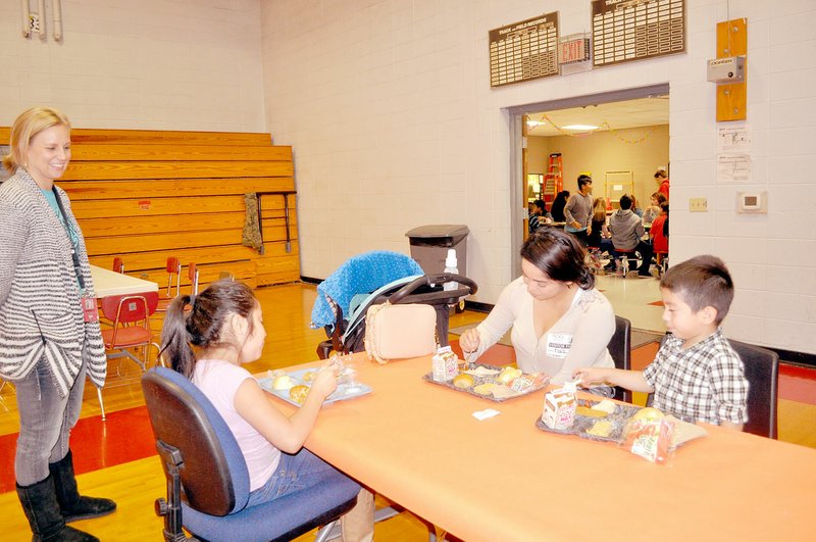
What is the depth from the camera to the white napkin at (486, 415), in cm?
185.4
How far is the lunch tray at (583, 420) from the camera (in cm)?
171.7
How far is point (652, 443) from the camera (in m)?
1.516
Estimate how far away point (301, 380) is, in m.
2.090
